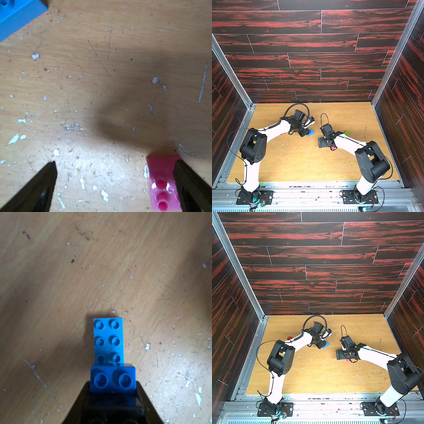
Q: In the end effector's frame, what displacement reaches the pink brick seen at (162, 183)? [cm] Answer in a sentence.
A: It's 3.8 cm to the right, 1.9 cm down and 0.3 cm forward.
